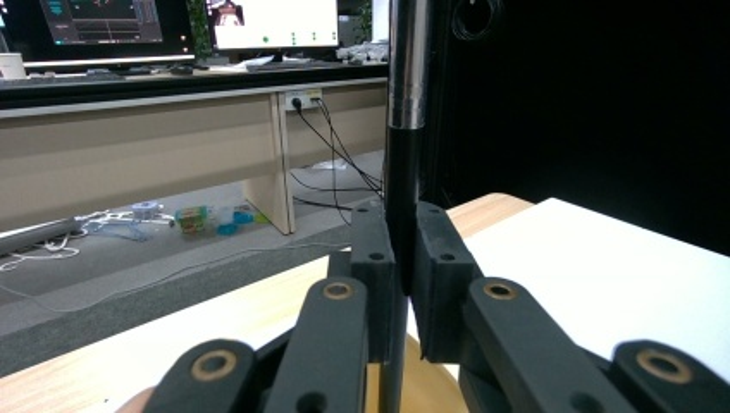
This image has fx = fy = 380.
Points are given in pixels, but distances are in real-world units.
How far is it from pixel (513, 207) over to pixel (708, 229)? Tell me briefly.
Around 0.590 m, point to point.
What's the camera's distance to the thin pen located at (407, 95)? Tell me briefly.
0.087 m or so.
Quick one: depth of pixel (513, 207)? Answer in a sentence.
The depth is 0.592 m.
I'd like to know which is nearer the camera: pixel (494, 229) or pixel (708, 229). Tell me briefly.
Looks like pixel (494, 229).
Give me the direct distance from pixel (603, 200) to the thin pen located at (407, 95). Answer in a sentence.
I'd say 1.122 m.
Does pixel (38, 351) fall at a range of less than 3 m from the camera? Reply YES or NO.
YES.
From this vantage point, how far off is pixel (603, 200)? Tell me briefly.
1.010 m.
